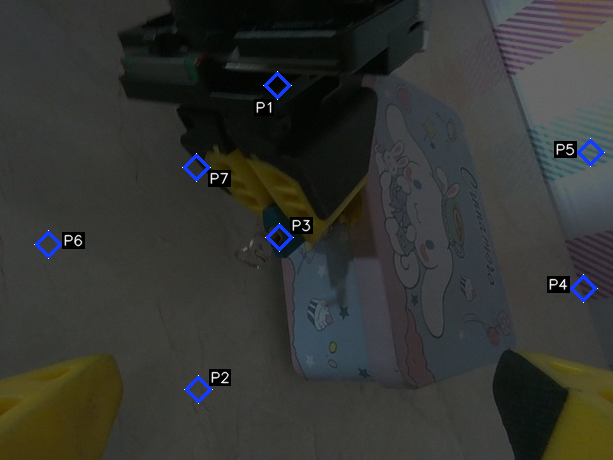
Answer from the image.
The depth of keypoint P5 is 50.9 cm.
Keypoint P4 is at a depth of 52.5 cm.
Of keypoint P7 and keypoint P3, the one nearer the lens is keypoint P3.
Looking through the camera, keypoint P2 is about 19.4 cm away.
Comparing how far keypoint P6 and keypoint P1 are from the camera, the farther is keypoint P6.
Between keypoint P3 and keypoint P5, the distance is 53.8 cm.
